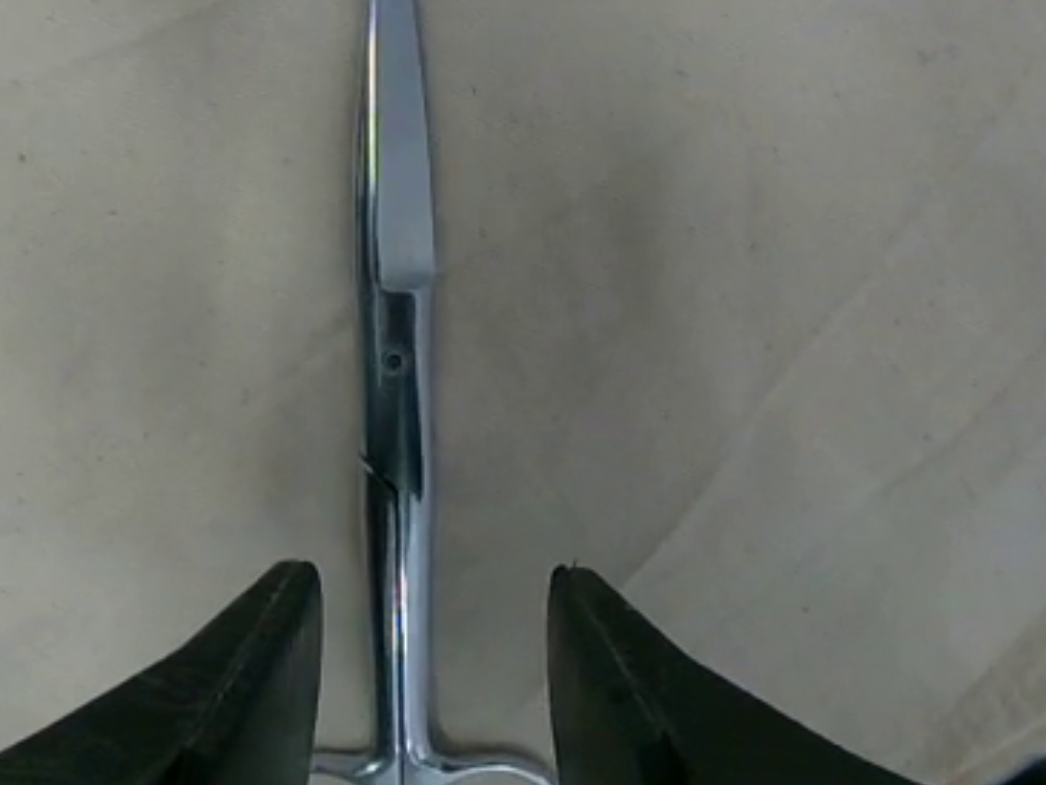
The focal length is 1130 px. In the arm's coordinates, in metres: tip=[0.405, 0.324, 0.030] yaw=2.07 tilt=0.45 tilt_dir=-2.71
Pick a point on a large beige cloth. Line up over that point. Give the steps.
Large beige cloth: pixel (895, 101)
Where the gripper would land: (411, 499)
Error right in the picture ≈ 0.065 m
Error up in the picture ≈ 0.057 m
Picture right, in the arm's axes = (cos(yaw), sin(yaw)) = (cos(2.07), sin(2.07)) = (-0.479, 0.878)
Picture up, in the arm's axes = (-sin(yaw), cos(yaw)) = (-0.878, -0.479)
Move = error right × picture right + error up × picture up = 0.065 × (-0.479, 0.878) + 0.057 × (-0.878, -0.479) = (-0.081, 0.030) m
Target = tip + move = (0.405, 0.324) + (-0.081, 0.030) = (0.324, 0.354) m
Distance to move = √((-0.081)² + 0.030²) = 0.086 m
Lined up already (within 0.02 m)? 0.086 ≥ 0.02, so no
